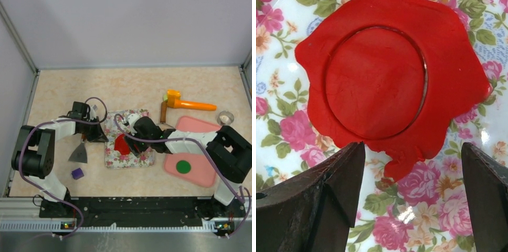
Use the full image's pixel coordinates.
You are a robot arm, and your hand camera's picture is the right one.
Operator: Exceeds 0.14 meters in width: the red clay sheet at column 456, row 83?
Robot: No
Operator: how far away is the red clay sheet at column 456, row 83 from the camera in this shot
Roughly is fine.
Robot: 15 centimeters
